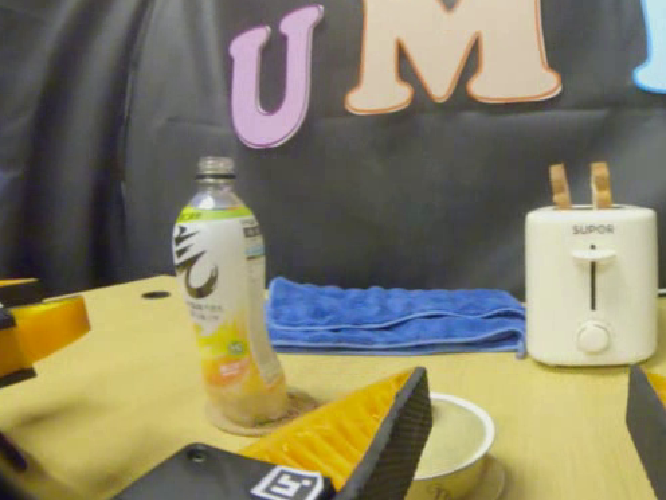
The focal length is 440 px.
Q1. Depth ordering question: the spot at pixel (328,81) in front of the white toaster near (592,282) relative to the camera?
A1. No.

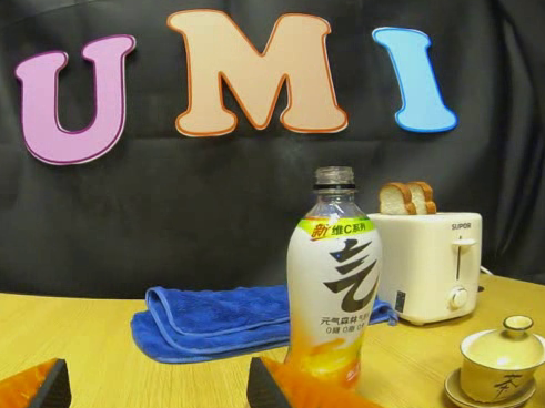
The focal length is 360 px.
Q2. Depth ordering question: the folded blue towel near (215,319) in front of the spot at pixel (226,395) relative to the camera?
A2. No.

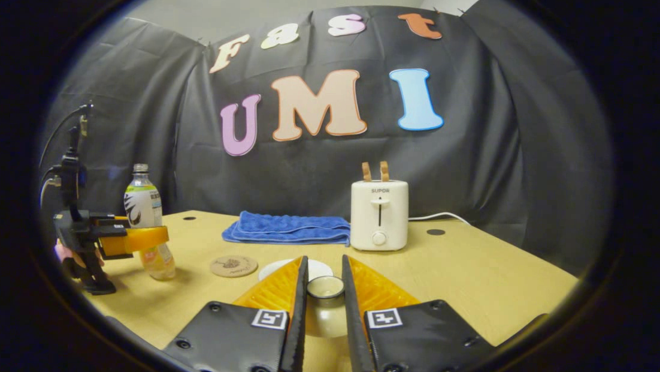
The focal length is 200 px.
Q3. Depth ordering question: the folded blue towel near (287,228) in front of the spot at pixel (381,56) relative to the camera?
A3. Yes.

